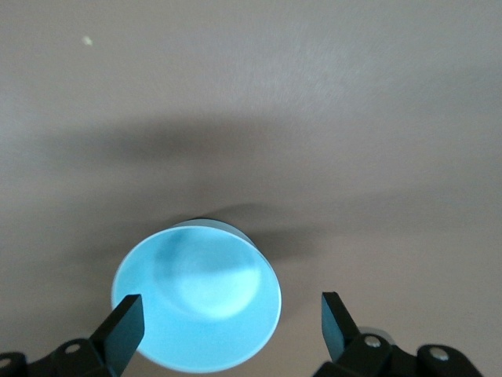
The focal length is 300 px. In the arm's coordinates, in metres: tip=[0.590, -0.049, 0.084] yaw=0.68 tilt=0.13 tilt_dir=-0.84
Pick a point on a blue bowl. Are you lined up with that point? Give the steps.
Blue bowl: pixel (208, 288)
Where the gripper would land: (238, 234)
Offset right in the picture ≈ -0.027 m
Offset up in the picture ≈ -0.050 m
Picture right, in the arm's axes = (cos(yaw), sin(yaw)) = (cos(0.68), sin(0.68)) = (0.778, 0.629)
Picture up, in the arm's axes = (-sin(yaw), cos(yaw)) = (-0.629, 0.778)
Move = offset right × picture right + offset up × picture up = -0.027 × (0.778, 0.629) + (-0.050) × (-0.629, 0.778) = (0.010, -0.056) m
Goal = tip + move = (0.590, -0.049) + (0.010, -0.056) = (0.600, -0.105) m
Length of the move = √(0.010² + (-0.056)²) = 0.057 m
Lined up (within 0.02 m)? 0.057 ≥ 0.02, so no
